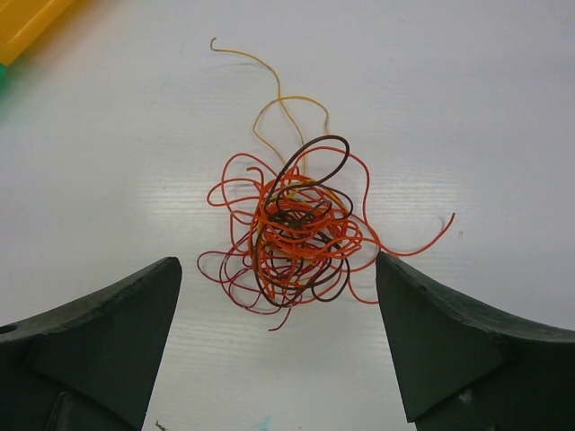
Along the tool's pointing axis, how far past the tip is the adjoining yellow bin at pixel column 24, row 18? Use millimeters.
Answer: ~219 mm
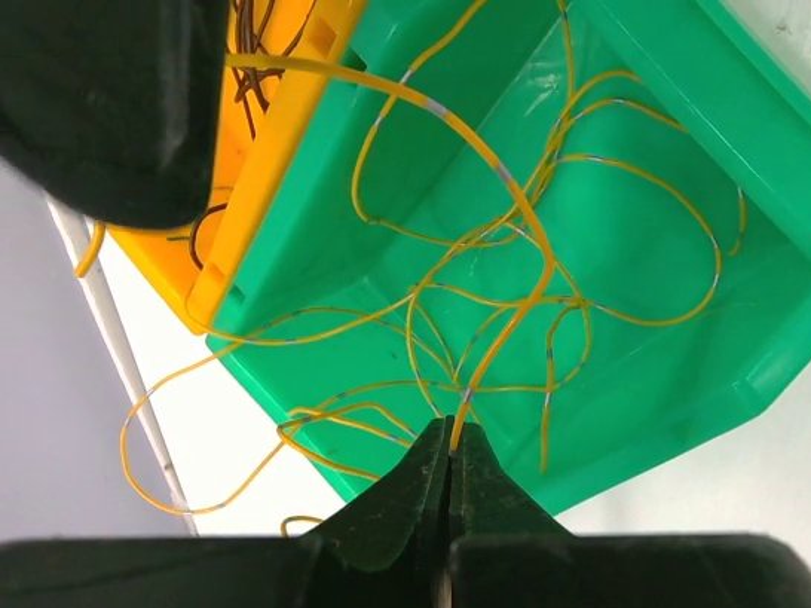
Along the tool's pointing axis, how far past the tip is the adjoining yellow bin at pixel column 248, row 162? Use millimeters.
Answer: ~63 mm
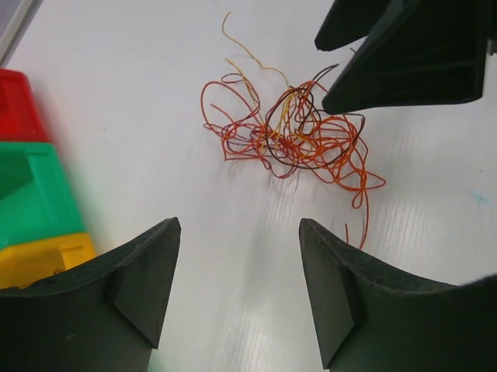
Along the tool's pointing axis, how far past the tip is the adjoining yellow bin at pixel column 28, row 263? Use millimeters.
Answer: ~41 mm
